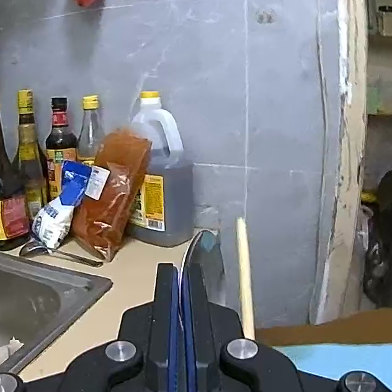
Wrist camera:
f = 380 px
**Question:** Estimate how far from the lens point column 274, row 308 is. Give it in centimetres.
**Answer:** 71.1 centimetres

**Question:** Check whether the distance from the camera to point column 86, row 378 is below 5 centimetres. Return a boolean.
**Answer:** false

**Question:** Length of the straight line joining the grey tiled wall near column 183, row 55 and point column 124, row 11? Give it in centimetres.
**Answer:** 14.7 centimetres

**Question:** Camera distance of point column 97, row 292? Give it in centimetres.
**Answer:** 48.2 centimetres

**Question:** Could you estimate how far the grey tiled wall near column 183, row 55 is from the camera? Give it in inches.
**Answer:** 24.9 inches

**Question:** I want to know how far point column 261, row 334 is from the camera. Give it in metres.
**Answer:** 0.404 metres

